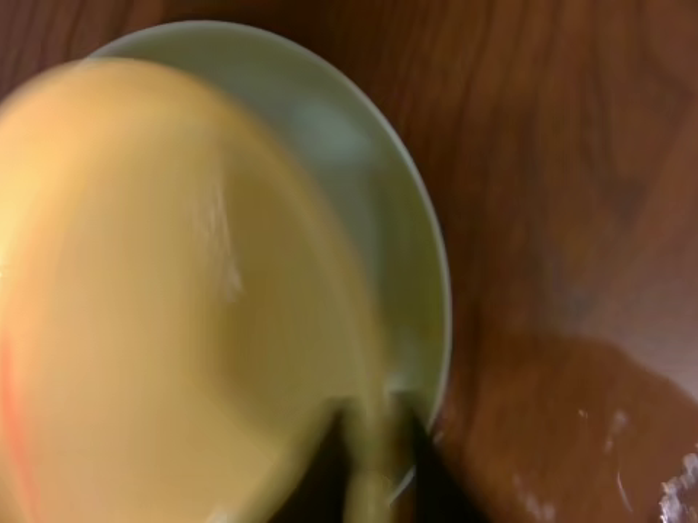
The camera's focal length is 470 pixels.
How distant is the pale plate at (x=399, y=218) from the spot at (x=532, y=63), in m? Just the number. 0.060
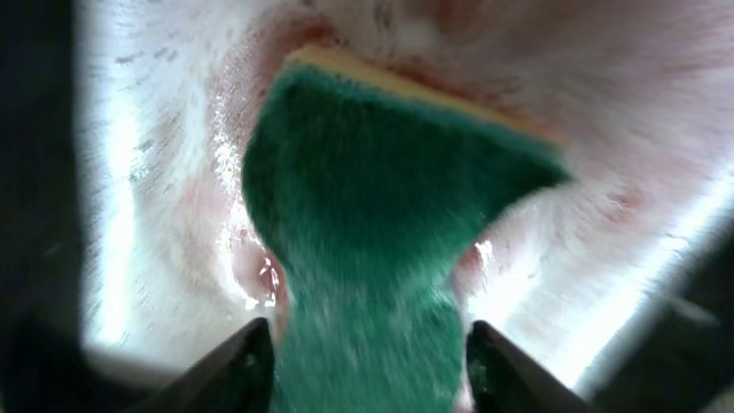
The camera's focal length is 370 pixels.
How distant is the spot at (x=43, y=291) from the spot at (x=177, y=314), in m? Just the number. 0.034
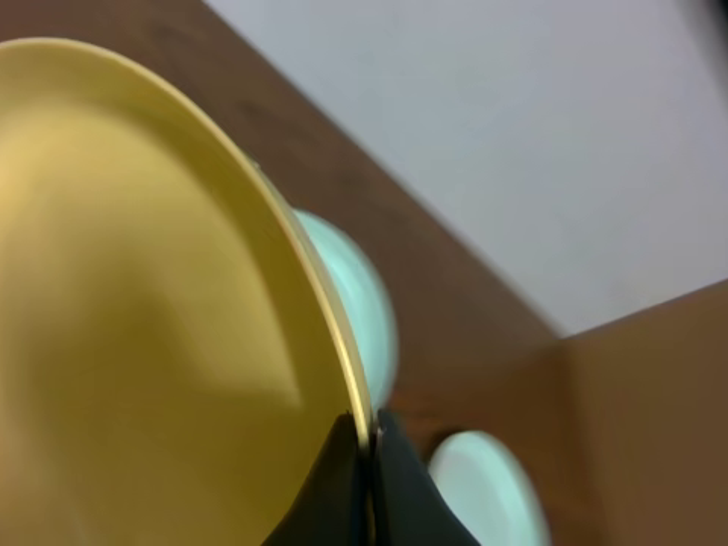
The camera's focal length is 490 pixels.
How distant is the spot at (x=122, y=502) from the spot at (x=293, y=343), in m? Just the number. 0.082
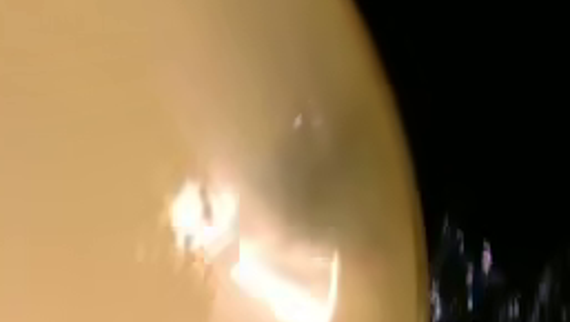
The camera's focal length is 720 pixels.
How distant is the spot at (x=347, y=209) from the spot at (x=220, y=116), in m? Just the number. 0.025
